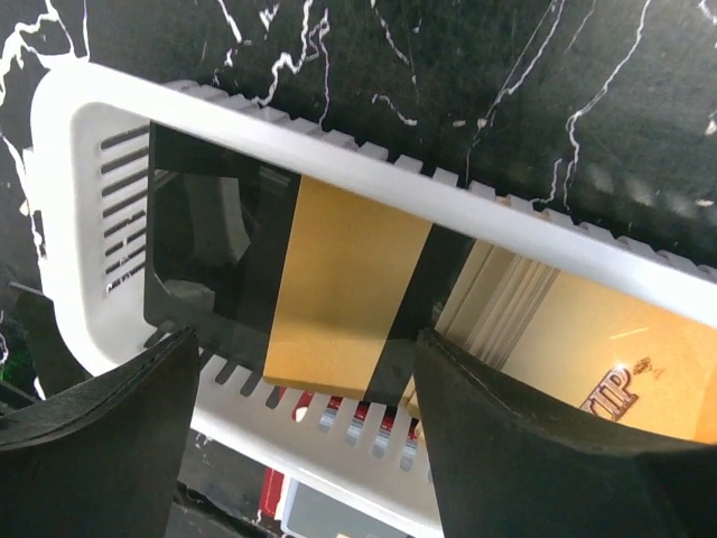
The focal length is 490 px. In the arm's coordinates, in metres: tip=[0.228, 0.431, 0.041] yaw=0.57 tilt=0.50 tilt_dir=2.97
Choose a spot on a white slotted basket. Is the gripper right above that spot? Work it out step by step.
White slotted basket: pixel (98, 105)
Spot straight below the gripper: (308, 330)
Gap right in the image ≈ -0.047 m
Gap up in the image ≈ 0.068 m
Image right, in the arm's axes = (cos(yaw), sin(yaw)) = (cos(0.57), sin(0.57)) = (0.842, 0.540)
Image up, in the arm's axes = (-sin(yaw), cos(yaw)) = (-0.540, 0.842)
Move = gap right · image right + gap up · image up = -0.047 · (0.842, 0.540) + 0.068 · (-0.540, 0.842) = (-0.076, 0.032) m
Goal = tip + move = (0.228, 0.431) + (-0.076, 0.032) = (0.152, 0.463) m
Distance to move = √((-0.076)² + 0.032²) = 0.082 m
Lined up (within 0.02 m)? 0.082 ≥ 0.02, so no
